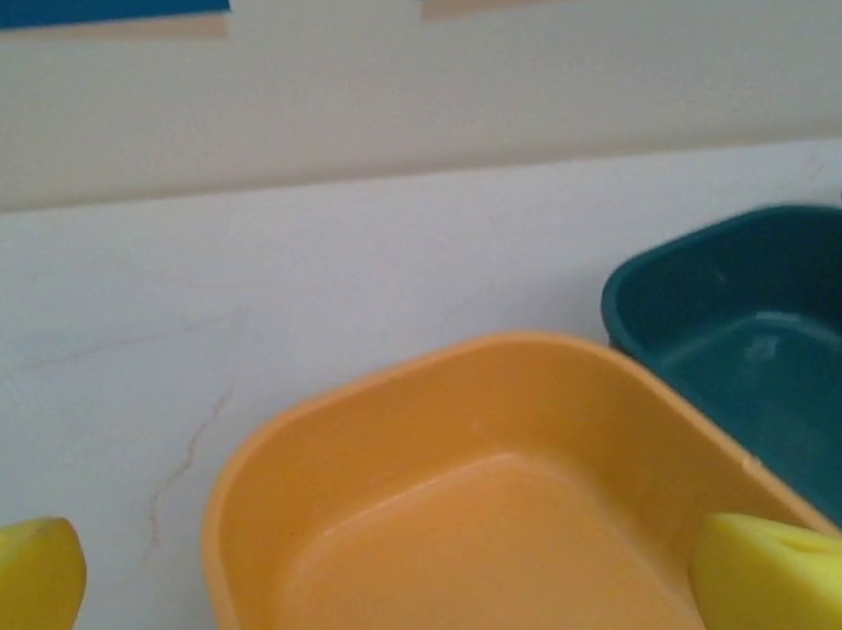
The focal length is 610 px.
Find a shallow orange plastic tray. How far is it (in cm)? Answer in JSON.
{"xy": [471, 519], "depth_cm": 24.3}
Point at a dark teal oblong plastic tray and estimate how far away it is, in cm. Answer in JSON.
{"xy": [746, 311], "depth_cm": 31.5}
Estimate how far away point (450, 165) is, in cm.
49.2
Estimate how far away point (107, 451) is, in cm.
28.3
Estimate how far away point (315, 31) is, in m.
0.416
